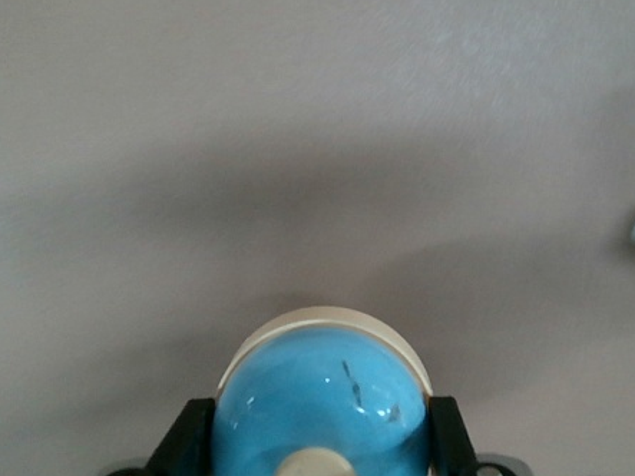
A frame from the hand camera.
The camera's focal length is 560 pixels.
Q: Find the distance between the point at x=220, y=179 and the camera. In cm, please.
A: Approx. 20.8 cm.
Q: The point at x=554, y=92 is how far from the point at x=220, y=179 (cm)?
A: Approx. 12.5 cm.
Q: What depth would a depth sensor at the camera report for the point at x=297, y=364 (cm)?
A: Approx. 13.5 cm.
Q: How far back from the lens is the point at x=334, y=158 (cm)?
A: Approx. 20.2 cm.
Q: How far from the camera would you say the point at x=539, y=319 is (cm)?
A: Approx. 20.6 cm.
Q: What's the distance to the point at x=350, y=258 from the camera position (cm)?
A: Approx. 20.8 cm.
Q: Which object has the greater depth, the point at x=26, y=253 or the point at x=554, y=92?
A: The point at x=26, y=253.
